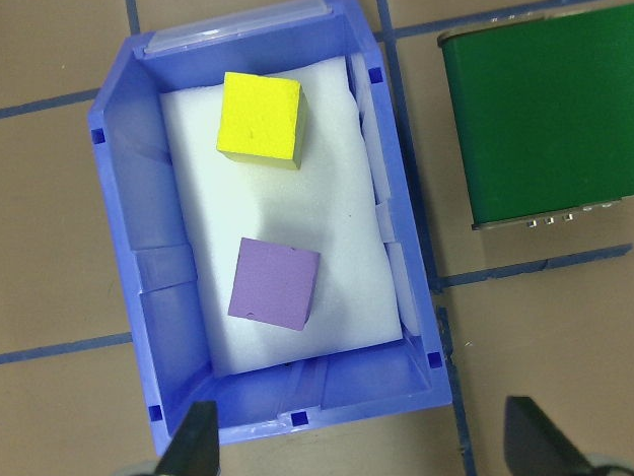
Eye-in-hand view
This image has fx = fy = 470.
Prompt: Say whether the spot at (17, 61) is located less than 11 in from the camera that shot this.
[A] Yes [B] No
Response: B

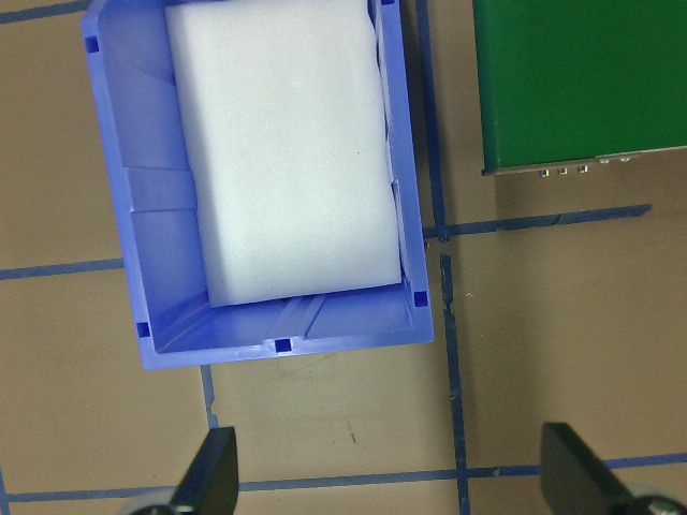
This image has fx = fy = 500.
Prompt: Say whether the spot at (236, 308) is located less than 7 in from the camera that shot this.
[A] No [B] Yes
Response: A

